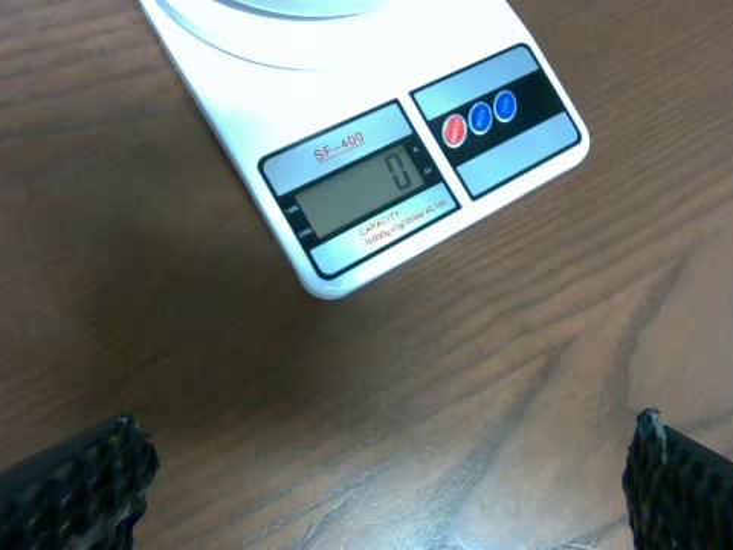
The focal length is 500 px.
Drawing a vertical line through the blue tare button at (506, 104), how many of the grey display and the blue tare button at (506, 104) lie strictly to its left in the picture: one or none?
one

Turn this photo 90° to the right: does the blue tare button at (506, 104) end up below or above the grey display?
below

